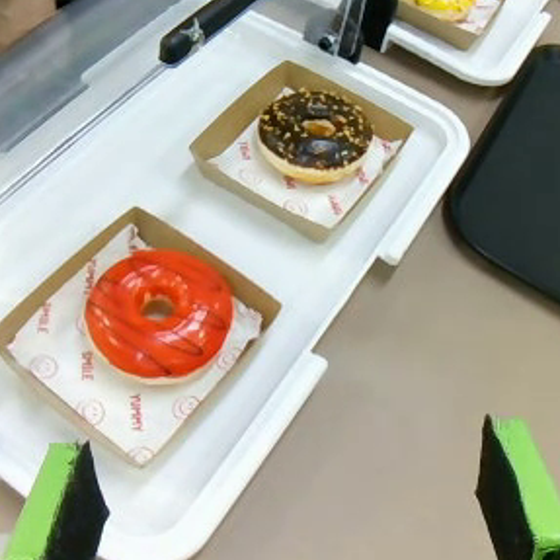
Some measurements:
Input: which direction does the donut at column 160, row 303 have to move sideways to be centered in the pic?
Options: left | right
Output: right
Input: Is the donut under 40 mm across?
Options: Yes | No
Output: No
